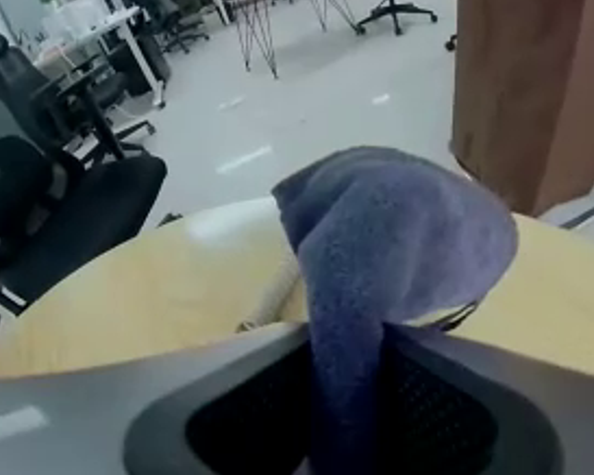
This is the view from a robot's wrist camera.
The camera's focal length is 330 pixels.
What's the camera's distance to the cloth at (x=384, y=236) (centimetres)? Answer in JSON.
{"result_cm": 9.6}
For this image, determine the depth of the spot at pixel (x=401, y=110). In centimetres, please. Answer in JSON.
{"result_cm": 150.6}
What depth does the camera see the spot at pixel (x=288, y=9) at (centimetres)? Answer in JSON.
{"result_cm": 324.0}
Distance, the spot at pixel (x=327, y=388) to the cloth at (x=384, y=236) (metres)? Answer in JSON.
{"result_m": 0.048}
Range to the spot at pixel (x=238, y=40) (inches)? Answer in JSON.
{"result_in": 118.4}
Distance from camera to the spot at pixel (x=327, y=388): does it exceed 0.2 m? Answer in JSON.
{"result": false}
